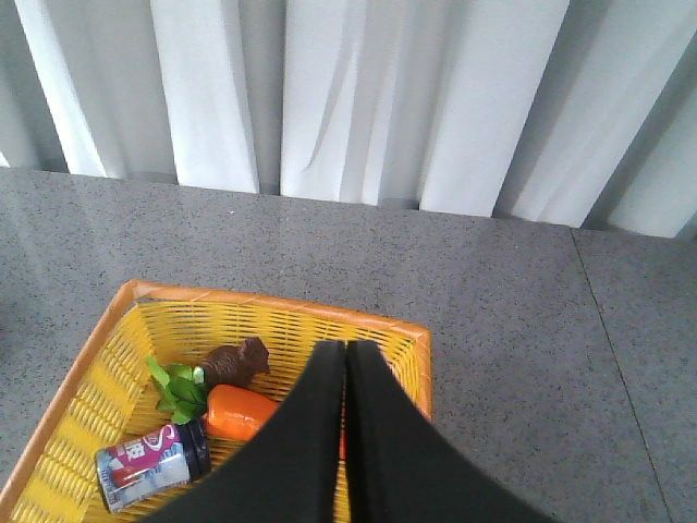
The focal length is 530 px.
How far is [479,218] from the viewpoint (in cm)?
70.6

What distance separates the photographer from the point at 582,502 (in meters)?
0.472

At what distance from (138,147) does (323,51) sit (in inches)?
11.56

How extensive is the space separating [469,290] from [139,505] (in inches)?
15.55

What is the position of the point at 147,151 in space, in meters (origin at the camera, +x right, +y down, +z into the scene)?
(-0.256, -0.126, 0.699)

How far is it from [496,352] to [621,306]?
0.583 feet

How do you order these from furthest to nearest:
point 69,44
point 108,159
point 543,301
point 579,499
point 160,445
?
point 108,159 → point 543,301 → point 69,44 → point 579,499 → point 160,445

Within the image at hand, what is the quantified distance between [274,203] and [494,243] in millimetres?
284

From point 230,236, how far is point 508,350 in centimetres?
34.0

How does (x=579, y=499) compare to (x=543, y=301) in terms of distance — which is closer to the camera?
(x=579, y=499)

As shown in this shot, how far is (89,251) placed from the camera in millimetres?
606

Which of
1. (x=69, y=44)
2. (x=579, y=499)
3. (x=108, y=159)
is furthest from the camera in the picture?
(x=108, y=159)

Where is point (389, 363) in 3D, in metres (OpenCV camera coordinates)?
(0.042, 0.108, 0.508)

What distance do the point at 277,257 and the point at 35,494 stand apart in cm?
32.5

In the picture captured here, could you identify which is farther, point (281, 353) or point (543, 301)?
point (543, 301)

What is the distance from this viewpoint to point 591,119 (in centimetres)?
58.9

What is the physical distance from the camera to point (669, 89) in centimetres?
60.0

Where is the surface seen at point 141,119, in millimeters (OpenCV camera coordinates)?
(-250, -159, 661)

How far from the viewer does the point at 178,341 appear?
0.505 m

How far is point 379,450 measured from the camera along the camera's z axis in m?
0.071

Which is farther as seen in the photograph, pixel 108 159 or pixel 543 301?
pixel 108 159

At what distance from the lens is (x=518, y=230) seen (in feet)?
2.290

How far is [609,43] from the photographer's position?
532 mm
